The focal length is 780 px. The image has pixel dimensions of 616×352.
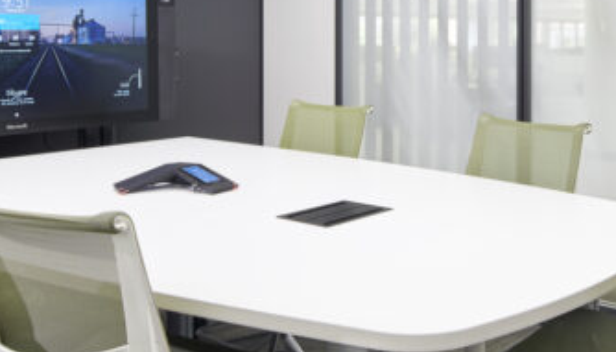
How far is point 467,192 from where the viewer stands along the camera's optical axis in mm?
2421

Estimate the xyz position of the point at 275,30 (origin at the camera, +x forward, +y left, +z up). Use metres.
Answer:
(5.13, 0.21, 0.97)

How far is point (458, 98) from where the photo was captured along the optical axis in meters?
4.28

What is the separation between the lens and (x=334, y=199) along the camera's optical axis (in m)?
2.37

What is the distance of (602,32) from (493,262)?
2448 mm

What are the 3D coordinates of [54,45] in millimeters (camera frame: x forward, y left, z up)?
(3876, 1213, 641)

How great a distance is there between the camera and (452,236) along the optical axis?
1.89 metres

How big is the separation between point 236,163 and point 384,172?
2.07ft

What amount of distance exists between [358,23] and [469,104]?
940 millimetres

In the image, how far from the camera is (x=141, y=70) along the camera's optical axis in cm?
419

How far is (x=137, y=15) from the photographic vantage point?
416cm

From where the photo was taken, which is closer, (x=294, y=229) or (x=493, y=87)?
(x=294, y=229)

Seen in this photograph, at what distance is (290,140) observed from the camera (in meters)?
3.79

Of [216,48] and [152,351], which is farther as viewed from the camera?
[216,48]

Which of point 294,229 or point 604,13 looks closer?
point 294,229

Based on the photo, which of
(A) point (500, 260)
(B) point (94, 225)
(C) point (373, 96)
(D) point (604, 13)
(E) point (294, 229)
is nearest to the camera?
(B) point (94, 225)

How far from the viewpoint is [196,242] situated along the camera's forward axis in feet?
6.22

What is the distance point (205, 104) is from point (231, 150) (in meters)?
1.46

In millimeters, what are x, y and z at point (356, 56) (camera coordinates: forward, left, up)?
(4766, -307, 744)

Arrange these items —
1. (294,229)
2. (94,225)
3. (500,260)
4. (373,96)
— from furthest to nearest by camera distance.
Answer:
(373,96)
(294,229)
(500,260)
(94,225)

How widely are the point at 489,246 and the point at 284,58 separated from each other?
11.5 ft

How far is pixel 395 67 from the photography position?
4553 millimetres

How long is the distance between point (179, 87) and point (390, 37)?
1291mm
